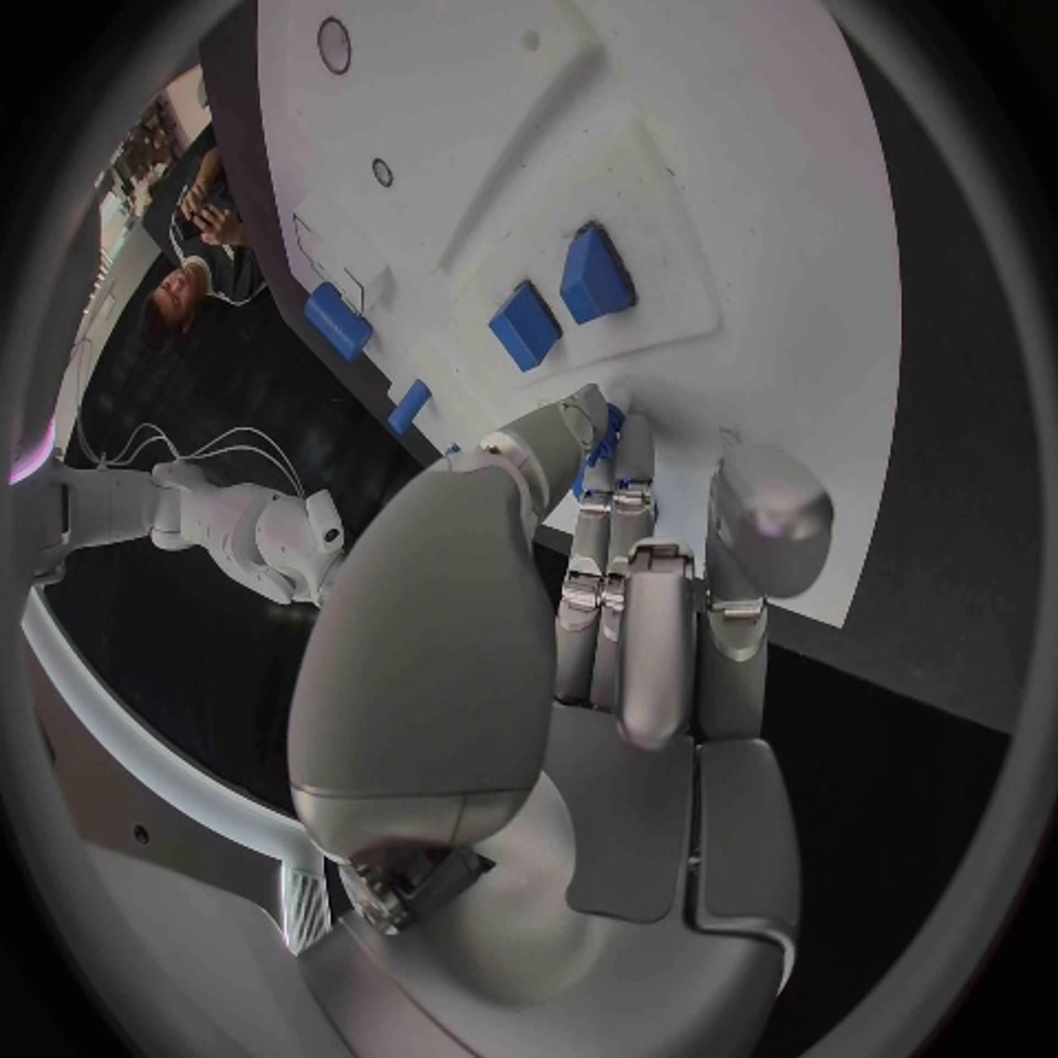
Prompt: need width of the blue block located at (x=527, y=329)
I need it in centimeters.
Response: 2.0 cm

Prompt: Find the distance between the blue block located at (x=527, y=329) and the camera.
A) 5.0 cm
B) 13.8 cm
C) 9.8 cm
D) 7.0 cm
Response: C

